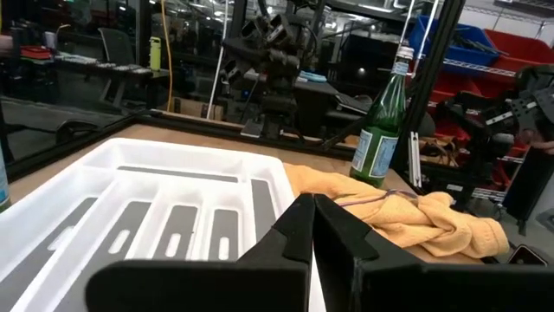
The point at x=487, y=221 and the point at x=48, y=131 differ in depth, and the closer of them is the point at x=487, y=221.
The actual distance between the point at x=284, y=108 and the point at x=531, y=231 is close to 2.819m.
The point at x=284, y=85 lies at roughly 0.694m from the camera.
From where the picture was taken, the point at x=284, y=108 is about 0.732m away.
